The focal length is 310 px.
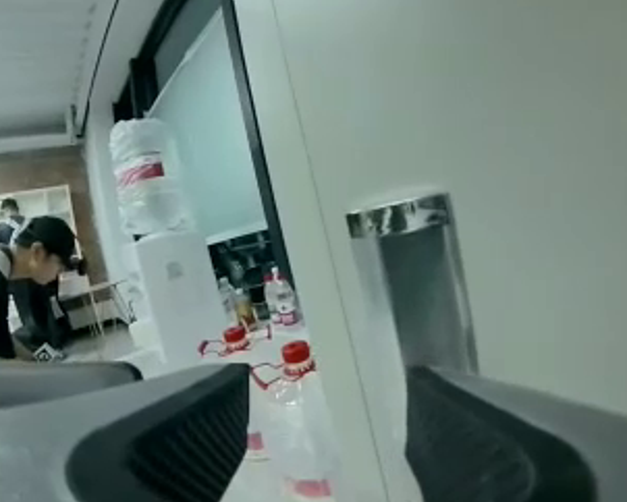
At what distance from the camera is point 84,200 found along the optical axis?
11.611ft

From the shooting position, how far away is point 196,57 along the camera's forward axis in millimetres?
1704

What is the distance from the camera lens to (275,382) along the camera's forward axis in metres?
0.66

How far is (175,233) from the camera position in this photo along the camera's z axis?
1.16m

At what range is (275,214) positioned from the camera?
129.2cm

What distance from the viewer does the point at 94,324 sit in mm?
3384

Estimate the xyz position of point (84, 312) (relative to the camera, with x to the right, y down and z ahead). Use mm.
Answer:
(-2746, 792, 3322)

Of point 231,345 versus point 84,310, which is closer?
point 231,345

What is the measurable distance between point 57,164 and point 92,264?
4.504ft

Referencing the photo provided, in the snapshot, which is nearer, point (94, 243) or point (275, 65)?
point (275, 65)

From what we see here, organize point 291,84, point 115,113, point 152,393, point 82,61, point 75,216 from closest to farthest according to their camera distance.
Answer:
point 152,393 → point 291,84 → point 82,61 → point 115,113 → point 75,216

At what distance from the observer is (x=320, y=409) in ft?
2.01

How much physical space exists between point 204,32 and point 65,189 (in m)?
3.15

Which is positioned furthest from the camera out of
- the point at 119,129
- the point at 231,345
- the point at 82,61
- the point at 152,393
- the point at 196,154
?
the point at 82,61

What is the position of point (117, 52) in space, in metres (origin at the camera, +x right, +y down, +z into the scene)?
(-1.818, -1.755, 2.257)

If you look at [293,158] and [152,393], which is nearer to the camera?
[152,393]

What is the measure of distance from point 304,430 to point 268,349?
292 mm

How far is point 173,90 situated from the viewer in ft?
6.66

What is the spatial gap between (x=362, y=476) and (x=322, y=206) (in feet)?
0.49

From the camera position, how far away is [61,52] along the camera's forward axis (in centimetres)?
223.2

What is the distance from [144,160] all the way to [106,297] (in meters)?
3.28

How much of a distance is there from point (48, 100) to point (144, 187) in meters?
3.52

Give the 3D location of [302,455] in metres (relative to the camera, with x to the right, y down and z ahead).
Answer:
(-0.025, 0.422, 0.598)
